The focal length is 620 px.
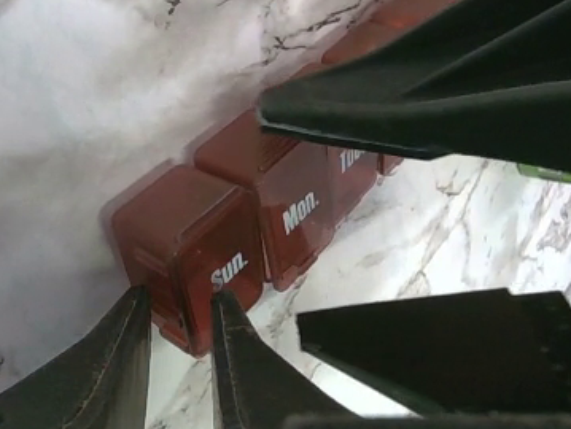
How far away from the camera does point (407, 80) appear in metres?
0.14

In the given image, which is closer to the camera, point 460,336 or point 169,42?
point 169,42

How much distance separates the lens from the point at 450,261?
31.5 centimetres

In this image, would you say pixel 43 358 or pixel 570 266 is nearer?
pixel 43 358

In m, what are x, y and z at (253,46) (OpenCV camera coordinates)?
(-0.009, -0.046, 0.173)

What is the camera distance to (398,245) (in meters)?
0.27

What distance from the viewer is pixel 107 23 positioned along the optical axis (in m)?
0.13

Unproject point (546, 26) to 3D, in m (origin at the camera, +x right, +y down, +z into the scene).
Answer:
(0.049, -0.036, 0.126)

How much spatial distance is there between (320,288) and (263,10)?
0.10m

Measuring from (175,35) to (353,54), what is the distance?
0.06 metres

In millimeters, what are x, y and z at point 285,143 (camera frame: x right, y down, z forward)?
(0, -17, 154)

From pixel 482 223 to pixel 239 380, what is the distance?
10.63 inches

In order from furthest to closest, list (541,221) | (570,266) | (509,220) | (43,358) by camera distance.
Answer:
1. (570,266)
2. (541,221)
3. (509,220)
4. (43,358)

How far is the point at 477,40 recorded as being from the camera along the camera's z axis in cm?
14.5

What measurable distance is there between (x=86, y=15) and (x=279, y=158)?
5.4cm

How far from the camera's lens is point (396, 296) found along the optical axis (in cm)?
27.6

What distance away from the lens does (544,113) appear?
0.10 meters

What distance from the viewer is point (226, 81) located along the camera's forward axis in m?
0.17

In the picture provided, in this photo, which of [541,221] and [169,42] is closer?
[169,42]

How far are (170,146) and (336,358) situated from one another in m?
0.07

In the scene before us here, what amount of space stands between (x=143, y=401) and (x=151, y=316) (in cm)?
2.4

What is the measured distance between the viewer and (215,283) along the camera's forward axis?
0.14 meters

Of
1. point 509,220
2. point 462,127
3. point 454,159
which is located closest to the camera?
point 462,127
